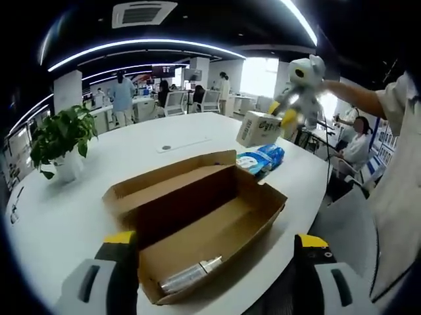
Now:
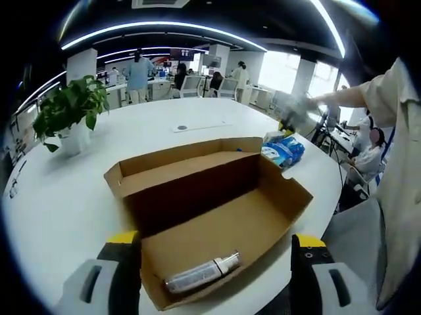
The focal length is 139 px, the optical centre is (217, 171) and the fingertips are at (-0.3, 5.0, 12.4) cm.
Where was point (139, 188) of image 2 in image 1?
[131, 207]
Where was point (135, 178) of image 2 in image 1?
[128, 198]
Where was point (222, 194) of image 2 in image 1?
[205, 205]
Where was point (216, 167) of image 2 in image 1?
[195, 182]
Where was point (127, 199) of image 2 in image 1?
[122, 217]
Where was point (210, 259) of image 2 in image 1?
[197, 262]
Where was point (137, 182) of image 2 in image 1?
[129, 202]
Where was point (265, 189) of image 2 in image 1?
[244, 196]
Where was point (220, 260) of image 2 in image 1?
[205, 263]
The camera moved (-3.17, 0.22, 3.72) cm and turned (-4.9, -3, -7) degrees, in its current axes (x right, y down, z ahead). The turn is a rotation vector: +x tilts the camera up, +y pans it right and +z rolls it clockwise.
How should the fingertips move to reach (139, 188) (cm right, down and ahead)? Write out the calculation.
In image 1: (131, 207)
Lens distortion: too large to triangulate
Estimated depth ≈ 18.1 cm
Right of the camera ≈ -11.5 cm
Down from the camera ≈ 2.6 cm
Offset = (right, down, depth) − fingertips = (-11.5, 2.6, 18.1) − (-0.3, 5.0, 12.4) = (-11.2, -2.4, 5.7) cm
Between the fingers? no
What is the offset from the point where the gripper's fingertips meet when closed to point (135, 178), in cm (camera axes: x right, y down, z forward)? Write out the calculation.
In image 1: (128, 198)
Lens distortion: too large to triangulate
Estimated depth ≈ 25.0 cm
Right of the camera ≈ -16.7 cm
Down from the camera ≈ 1.5 cm
Offset = (right, down, depth) − fingertips = (-16.7, 1.5, 25.0) − (-0.3, 5.0, 12.4) = (-16.4, -3.5, 12.6) cm
Between the fingers? no
